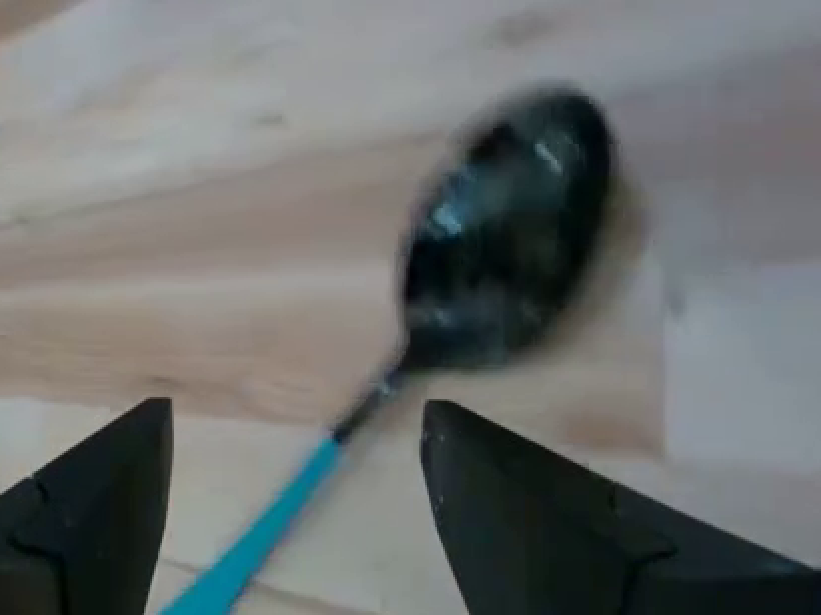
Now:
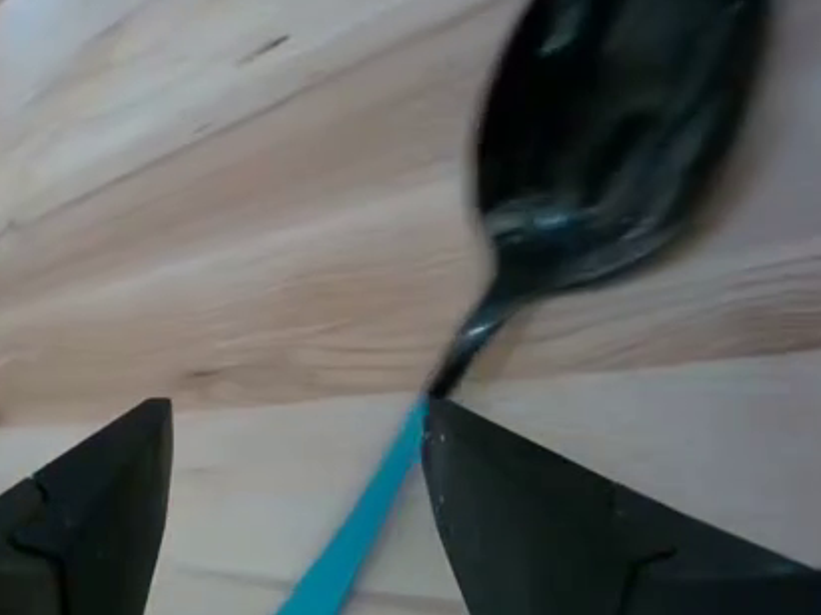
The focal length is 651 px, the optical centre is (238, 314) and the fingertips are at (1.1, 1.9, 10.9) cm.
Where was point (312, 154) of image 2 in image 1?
[285, 219]
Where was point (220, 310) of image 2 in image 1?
[188, 331]
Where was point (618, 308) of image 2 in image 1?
[487, 394]
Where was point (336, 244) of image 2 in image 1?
[290, 298]
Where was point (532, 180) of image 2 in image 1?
[438, 284]
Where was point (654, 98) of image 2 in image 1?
[535, 245]
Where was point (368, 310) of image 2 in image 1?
[304, 356]
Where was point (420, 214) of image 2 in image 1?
[357, 289]
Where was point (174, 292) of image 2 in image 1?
[153, 308]
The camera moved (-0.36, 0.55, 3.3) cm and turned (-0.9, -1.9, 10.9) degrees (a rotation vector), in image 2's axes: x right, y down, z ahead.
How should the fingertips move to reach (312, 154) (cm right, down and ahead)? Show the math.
In image 1: (285, 219)
Lens distortion: small
Corrected for the turn = (285, 219) rotated by (0.9, 1.9, -10.9) degrees = (287, 199)
Disparity in y = 199 - 154 = 45 px
Pixels from centre = 199 - 314 = -115 px
Depth = (focal length × move down - pixels from centre × move ahead) / disparity = (651 × 0.55 - (-115) × 3.3) / 45 = (358.05 - (-379.5)) / 45 = 737.55 / 45 = 16.4 cm
Right of the camera = (x - centre x) × depth / focal length = (312 - 238) × 16.4 / 651 = 1.9 cm
Down from the camera = (y - centre y) × depth / focal length = (154 - 314) × 16.4 / 651 = -4.0 cm
Offset = (right, down, depth) - fingertips = (1.9, -4.0, 16.4) - (1.1, 1.9, 10.9) = (0.8, -5.9, 5.5) cm
If I closed now, would that point be between the fingertips? no
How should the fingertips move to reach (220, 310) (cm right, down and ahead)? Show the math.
In image 1: (188, 331)
Lens distortion: small
Corrected for the turn = (188, 331) rotated by (0.9, 1.9, -10.9) degrees = (213, 328)
Disparity in y = 328 - 310 = 18 px
Pixels from centre = 328 - 314 = 14 px
Depth = (focal length × move down - pixels from centre × move ahead) / disparity = (651 × 0.55 - 14 × 3.3) / 18 = (358.05 - 46.2) / 18 = 311.85 / 18 = 17.3 cm
Right of the camera = (x - centre x) × depth / focal length = (220 - 238) × 17.3 / 651 = -0.5 cm
Down from the camera = (y - centre y) × depth / focal length = (310 - 314) × 17.3 / 651 = -0.1 cm
Offset = (right, down, depth) - fingertips = (-0.5, -0.1, 17.3) - (1.1, 1.9, 10.9) = (-1.6, -2.0, 6.4) cm
If I closed now, would that point be between the fingertips? no
